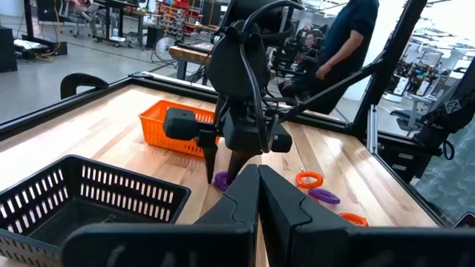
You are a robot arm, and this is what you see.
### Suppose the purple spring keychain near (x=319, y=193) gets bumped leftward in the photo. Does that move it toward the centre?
Yes.

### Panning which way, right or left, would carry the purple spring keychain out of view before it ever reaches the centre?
Left.

